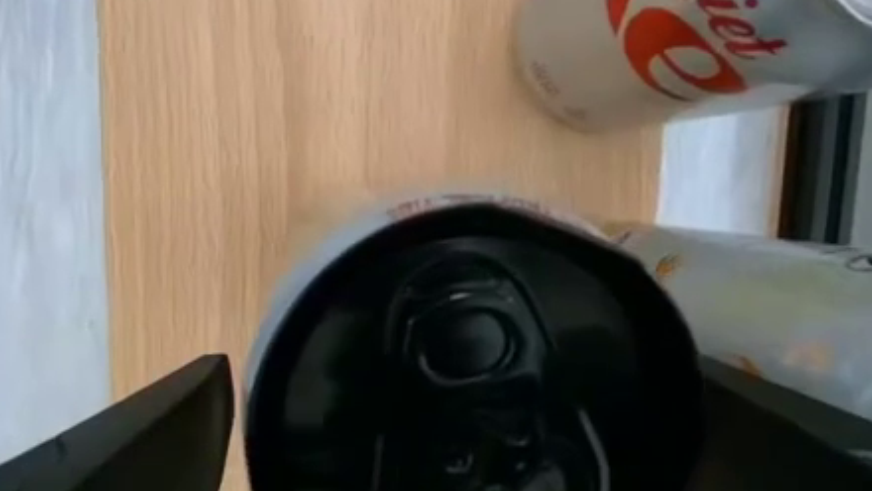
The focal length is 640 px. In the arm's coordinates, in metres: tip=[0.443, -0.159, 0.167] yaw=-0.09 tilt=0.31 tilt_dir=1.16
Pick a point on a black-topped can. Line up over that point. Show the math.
Black-topped can: at (466, 402)
Spot straight below the gripper: (445, 392)
Error right in the image ≈ -0.001 m
Error up in the image ≈ 0.004 m
Image right, in the arm's axes = (cos(yaw), sin(yaw)) = (cos(-0.09), sin(-0.09)) = (0.996, -0.090)
Image up, in the arm's axes = (-sin(yaw), cos(yaw)) = (0.090, 0.996)
Move = error right × image right + error up × image up = -0.001 × (0.996, -0.090) + 0.004 × (0.090, 0.996) = (-0.001, 0.004) m
Goal = tip + move = (0.443, -0.159) + (-0.001, 0.004) = (0.442, -0.155) m
Length of the move = √((-0.001)² + 0.004²) = 0.004 m
Lined up before the move (within 0.02 m)? 0.004 < 0.02, so yes
